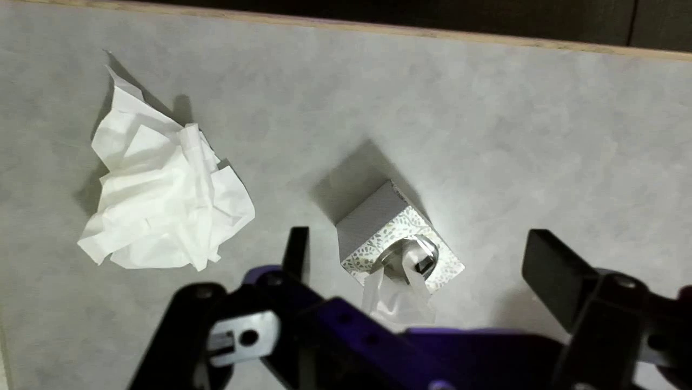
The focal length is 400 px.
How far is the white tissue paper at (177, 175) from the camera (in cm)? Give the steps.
True span ~ 18.9 cm
Endpoints: (106, 166), (243, 185)
Span in the image = sqrt((243 - 106)**2 + (185 - 166)**2) = 138 px
Distance from the camera = focal length * true span / span in the image = 400 * 18.9 / 138 = 54.8 cm
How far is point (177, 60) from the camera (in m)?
0.54
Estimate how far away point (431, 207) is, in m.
0.61
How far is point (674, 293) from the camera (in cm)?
67.4
